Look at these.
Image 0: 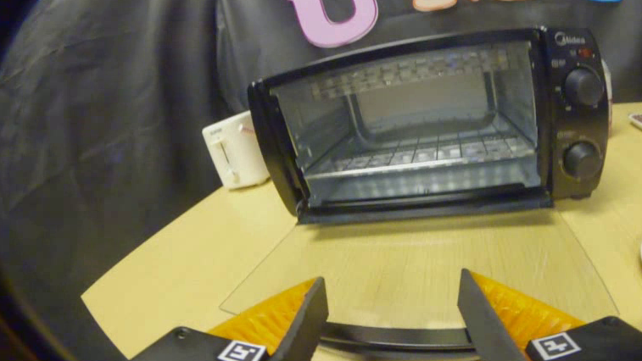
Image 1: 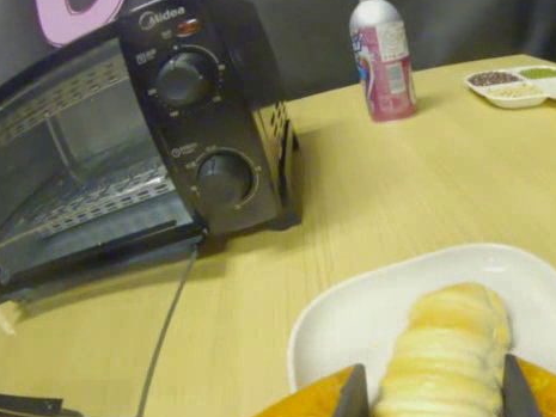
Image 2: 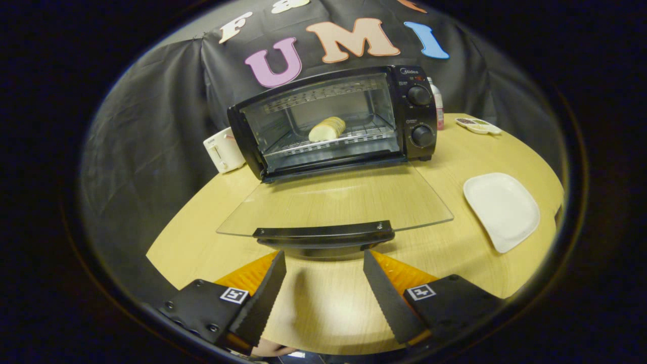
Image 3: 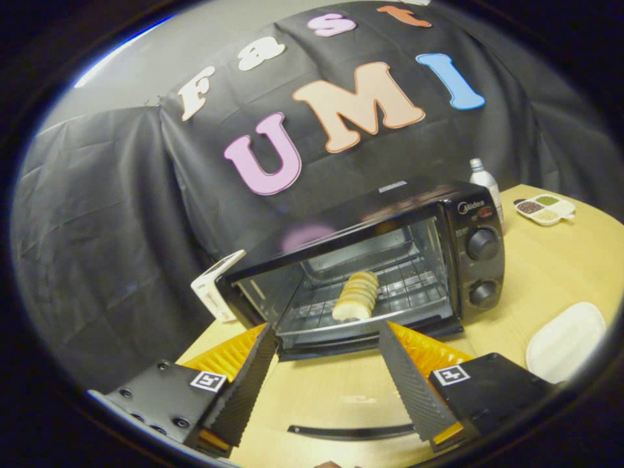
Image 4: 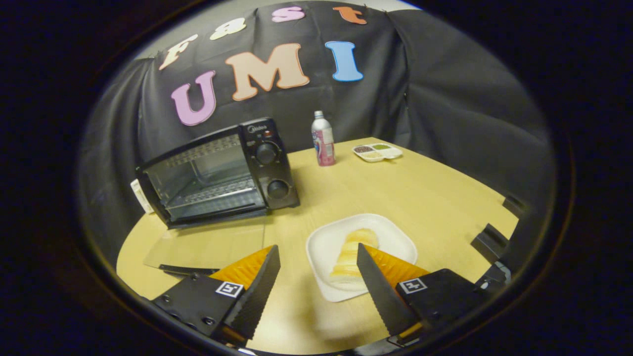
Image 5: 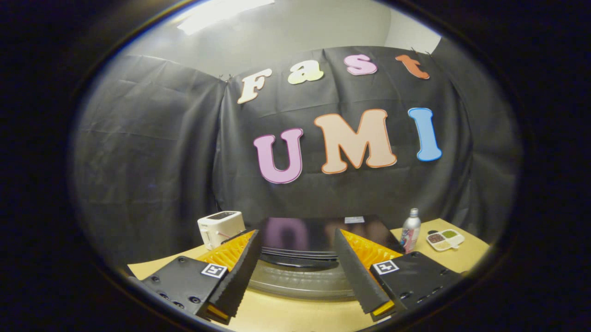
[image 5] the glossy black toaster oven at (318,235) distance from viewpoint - 29 centimetres
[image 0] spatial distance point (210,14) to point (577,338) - 123 centimetres
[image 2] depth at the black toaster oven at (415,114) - 20 centimetres
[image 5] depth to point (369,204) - 64 centimetres
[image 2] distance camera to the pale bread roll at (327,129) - 25 centimetres
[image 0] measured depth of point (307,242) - 33 centimetres
